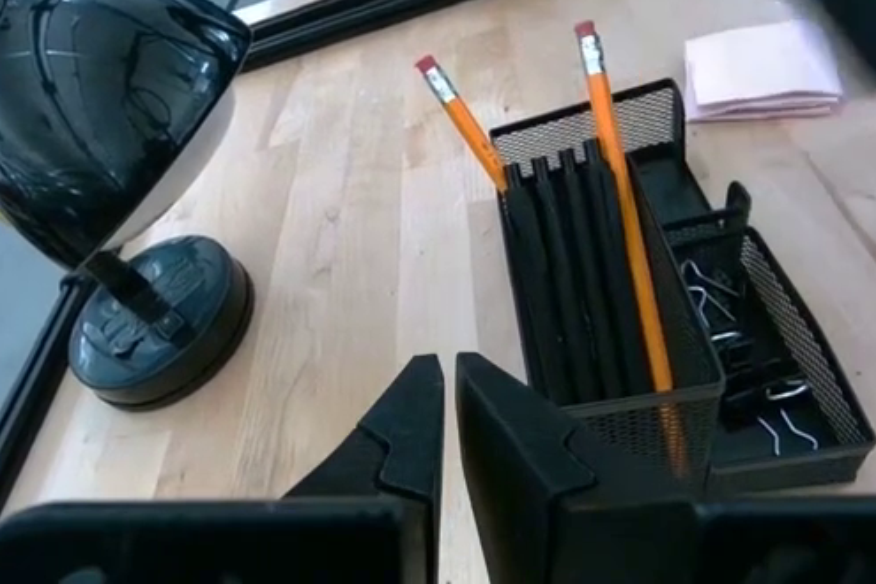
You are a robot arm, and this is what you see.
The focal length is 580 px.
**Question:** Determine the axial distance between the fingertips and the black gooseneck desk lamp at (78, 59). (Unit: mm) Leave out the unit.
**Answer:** 122

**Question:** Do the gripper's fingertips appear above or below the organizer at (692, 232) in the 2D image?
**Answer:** below

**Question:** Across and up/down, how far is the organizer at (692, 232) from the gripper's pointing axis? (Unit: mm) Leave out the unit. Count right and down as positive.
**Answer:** (142, 24)

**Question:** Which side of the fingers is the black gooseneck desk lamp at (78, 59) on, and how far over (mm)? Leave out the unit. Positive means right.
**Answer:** -122

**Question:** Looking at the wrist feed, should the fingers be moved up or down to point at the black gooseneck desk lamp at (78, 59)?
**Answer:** up

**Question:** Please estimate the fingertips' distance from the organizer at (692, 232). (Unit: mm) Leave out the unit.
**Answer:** 230

